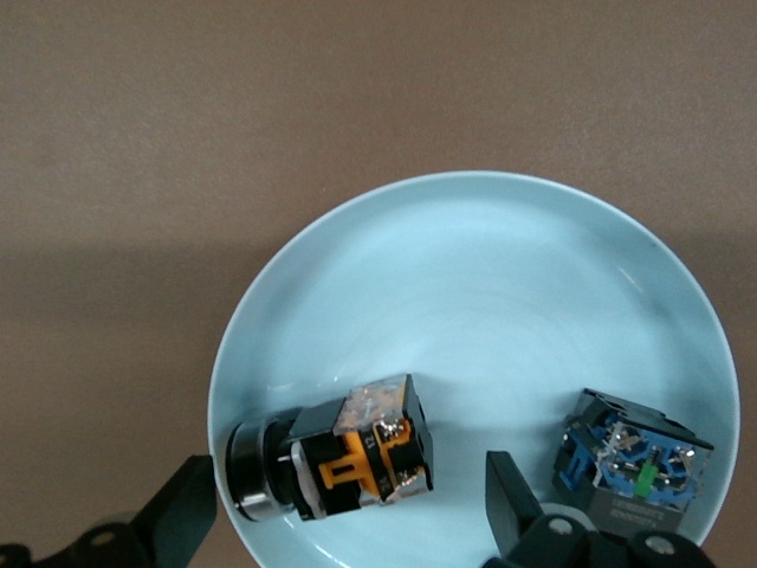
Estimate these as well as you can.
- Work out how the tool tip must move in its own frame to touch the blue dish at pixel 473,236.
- 4.3 cm right; 8.1 cm up; 0.9 cm forward
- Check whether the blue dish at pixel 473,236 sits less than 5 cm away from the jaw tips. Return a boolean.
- False
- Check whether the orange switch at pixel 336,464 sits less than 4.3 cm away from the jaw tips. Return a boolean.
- True
